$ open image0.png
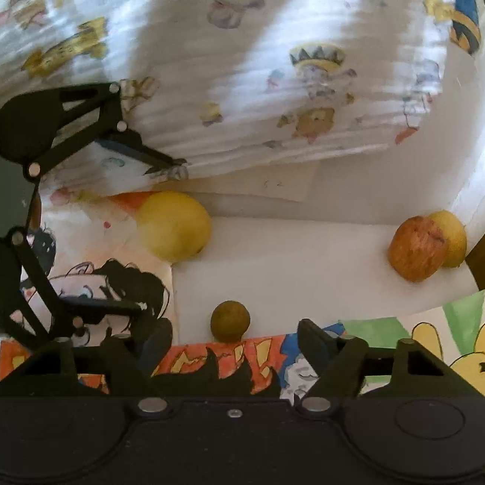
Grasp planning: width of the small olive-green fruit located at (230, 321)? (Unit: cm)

~2.7 centimeters

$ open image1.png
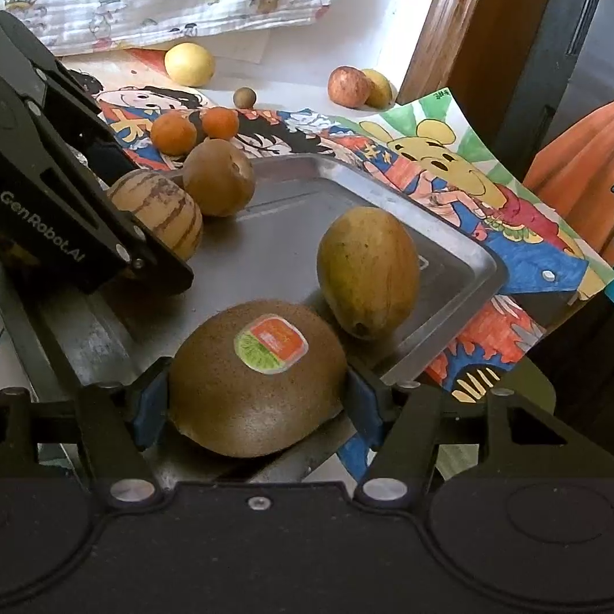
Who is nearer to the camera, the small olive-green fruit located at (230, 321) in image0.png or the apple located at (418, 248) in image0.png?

the small olive-green fruit

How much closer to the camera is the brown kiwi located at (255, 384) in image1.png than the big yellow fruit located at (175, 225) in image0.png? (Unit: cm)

8.6 centimeters

